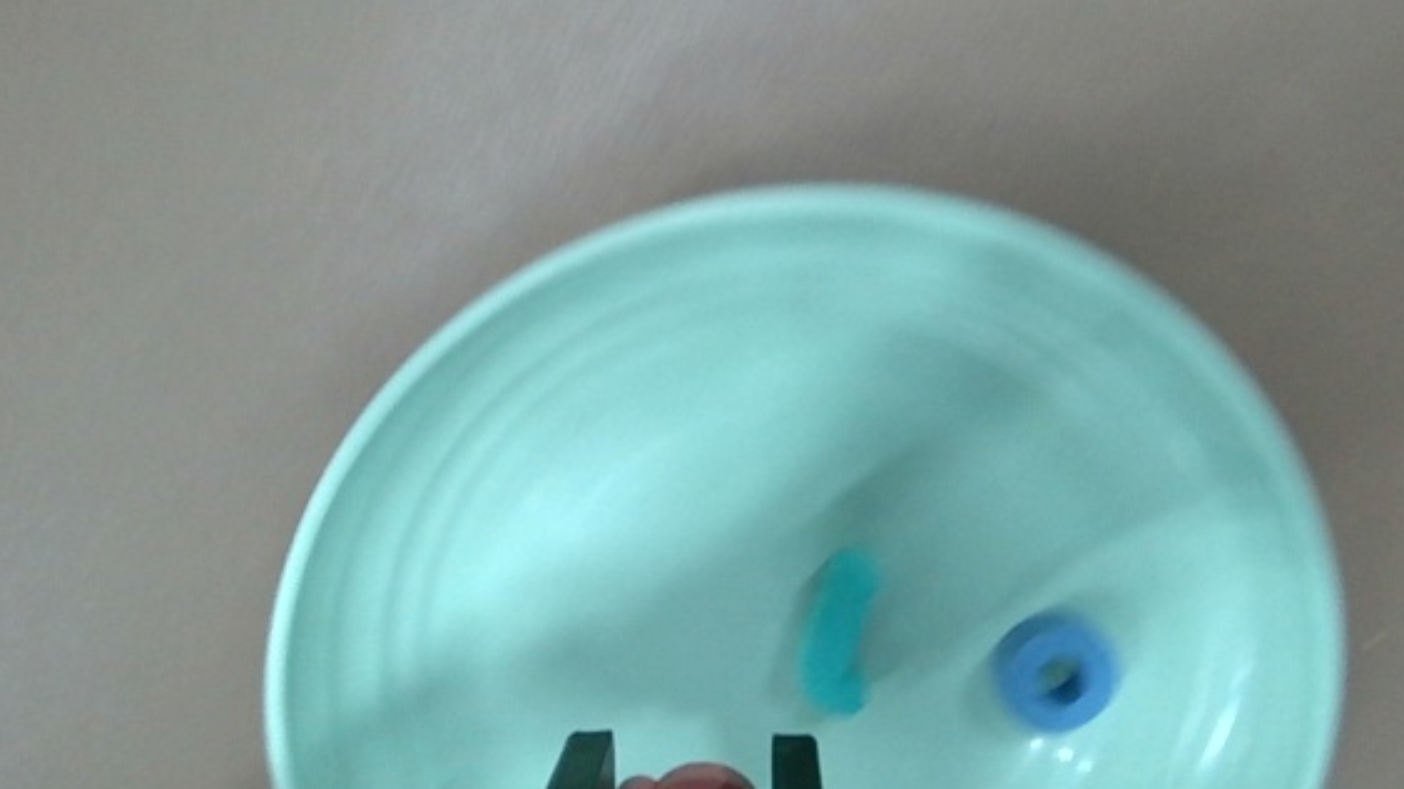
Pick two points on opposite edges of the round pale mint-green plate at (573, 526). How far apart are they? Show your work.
Actual size ~ 18.4 cm
Edges: (308, 509), (1341, 611)
Size in the image = sqrt((1341 - 308)**2 + (611 - 509)**2) = 1038 px
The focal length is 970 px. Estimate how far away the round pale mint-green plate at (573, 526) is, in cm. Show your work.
Distance = focal length * actual size / size in the image = 970 * 18.4 / 1038 = 17.2 cm
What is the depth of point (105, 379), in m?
0.180
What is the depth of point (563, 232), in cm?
17.8
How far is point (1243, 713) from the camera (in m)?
0.188
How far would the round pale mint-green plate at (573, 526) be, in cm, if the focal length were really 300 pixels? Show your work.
Distance = focal length * actual size / size in the image = 300 * 18.4 / 1038 = 5.3 cm
